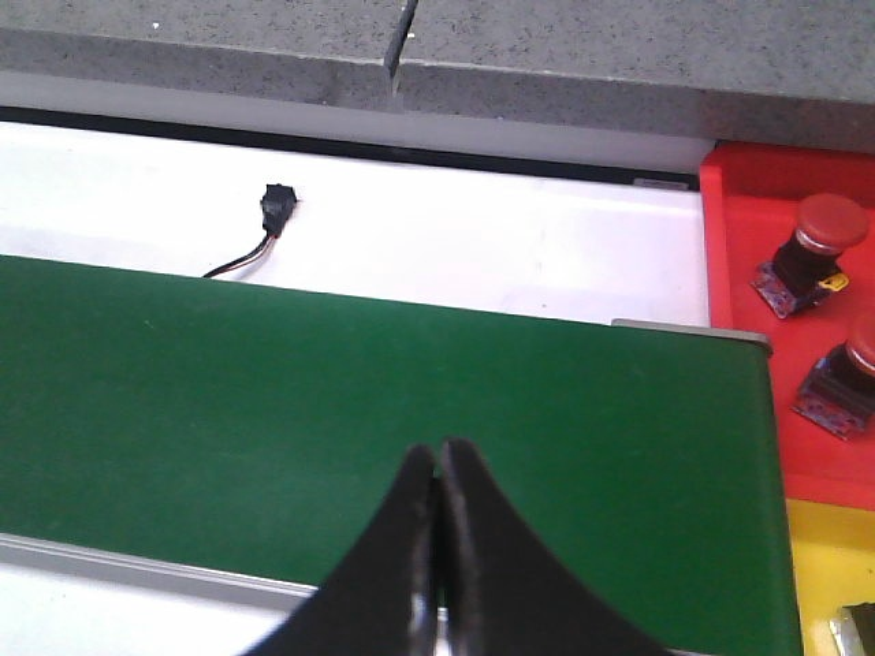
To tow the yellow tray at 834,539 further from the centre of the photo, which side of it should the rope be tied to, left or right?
Right.
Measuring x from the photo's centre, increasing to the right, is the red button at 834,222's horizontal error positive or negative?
Positive.
